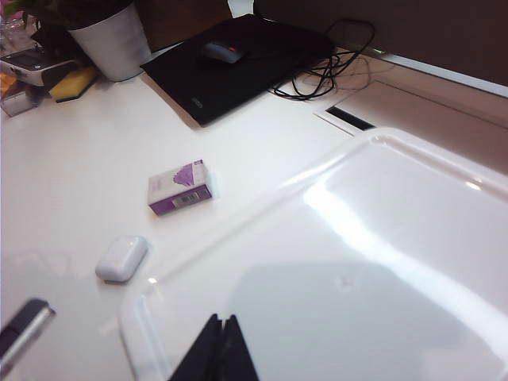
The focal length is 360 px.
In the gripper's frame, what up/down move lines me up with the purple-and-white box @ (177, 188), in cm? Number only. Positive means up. -14.7
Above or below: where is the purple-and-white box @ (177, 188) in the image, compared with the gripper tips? above
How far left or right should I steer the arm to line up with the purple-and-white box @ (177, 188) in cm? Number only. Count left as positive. 9.6
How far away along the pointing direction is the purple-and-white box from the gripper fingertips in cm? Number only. 31.0
